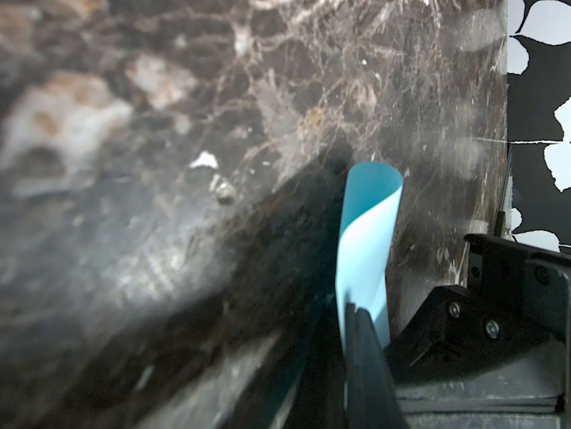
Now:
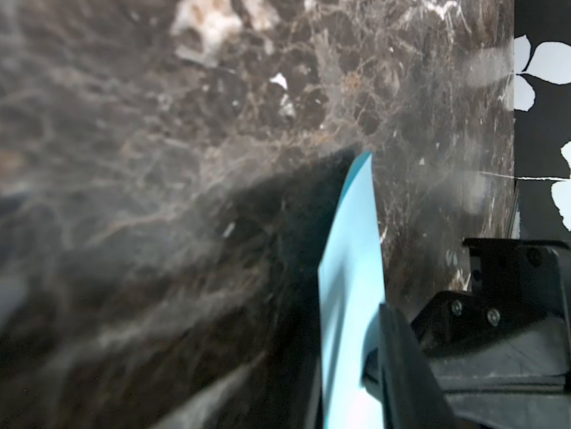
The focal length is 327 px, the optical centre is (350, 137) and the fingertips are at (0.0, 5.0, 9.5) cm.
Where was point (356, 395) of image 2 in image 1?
out of view
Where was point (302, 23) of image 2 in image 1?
[234, 73]
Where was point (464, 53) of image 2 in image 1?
[453, 34]
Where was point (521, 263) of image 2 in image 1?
[527, 278]
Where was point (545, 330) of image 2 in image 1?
[544, 354]
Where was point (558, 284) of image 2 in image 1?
[564, 309]
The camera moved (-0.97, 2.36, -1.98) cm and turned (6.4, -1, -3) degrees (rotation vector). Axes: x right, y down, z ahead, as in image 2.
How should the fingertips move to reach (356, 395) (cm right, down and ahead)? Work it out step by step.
Match in image 1: out of view, so can't triangulate
Depth by eye ≈ 8.9 cm
Right of the camera ≈ 0.2 cm
Down from the camera ≈ 6.6 cm
From the fingertips = (right, down, depth) − fingertips = (0.2, 6.6, 8.9) − (0.0, 5.0, 9.5) = (0.2, 1.6, -0.6) cm
Would closing now pinch that exact spot? maybe
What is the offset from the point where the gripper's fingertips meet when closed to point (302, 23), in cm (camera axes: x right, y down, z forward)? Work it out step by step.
Match in image 1: (234, 73)
Lens distortion: small
With the camera's turn undone = (234, 73) rotated by (-6.4, 1, 3) degrees = (245, 105)
Shift in y = 105 − 23 = 82 px
Pixels from centre = 105 − 137 = -32 px
Depth = (focal length × move down − pixels from centre × move ahead) ÷ shift = (327 × 2.36 − (-32) × (-1.98)) ÷ 82 = (771.72 − 63.36) ÷ 82 = 708.36 ÷ 82 = 8.6 cm
Right of the camera ≈ -1.2 cm
Down from the camera ≈ -2.8 cm
From the fingertips = (right, down, depth) − fingertips = (-1.2, -2.8, 8.6) − (0.0, 5.0, 9.5) = (-1.2, -7.8, -0.9) cm
Would closing now pinch that exact spot? no
